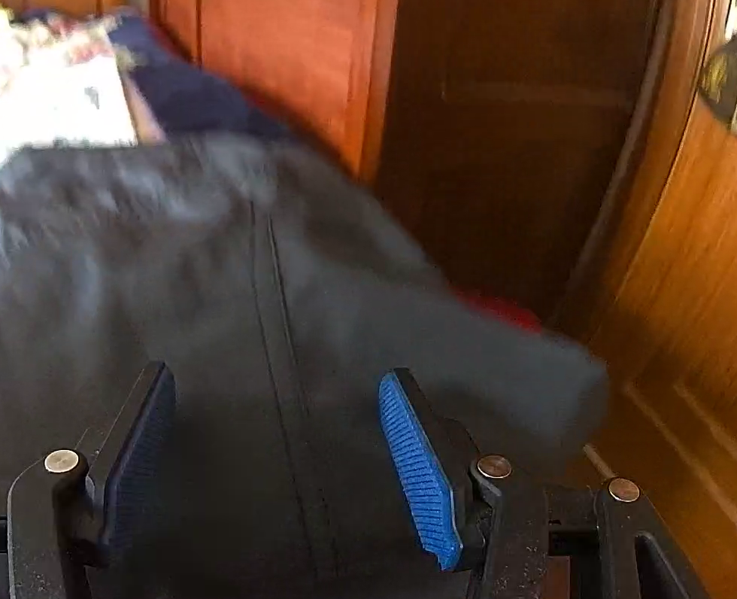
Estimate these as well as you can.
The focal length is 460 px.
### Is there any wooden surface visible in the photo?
Yes, there are brown wooden panels in the background.

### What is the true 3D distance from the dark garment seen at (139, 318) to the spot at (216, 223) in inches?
roughly 2.6 in

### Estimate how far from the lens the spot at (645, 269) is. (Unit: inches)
roughly 29.0 in

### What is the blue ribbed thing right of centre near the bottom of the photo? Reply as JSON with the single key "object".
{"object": "gripper finger pad"}

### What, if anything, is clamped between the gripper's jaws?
Nothing, the jaws are open

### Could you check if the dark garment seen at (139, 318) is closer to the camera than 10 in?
yes

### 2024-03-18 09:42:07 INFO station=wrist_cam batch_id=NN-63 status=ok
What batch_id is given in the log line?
NN-63

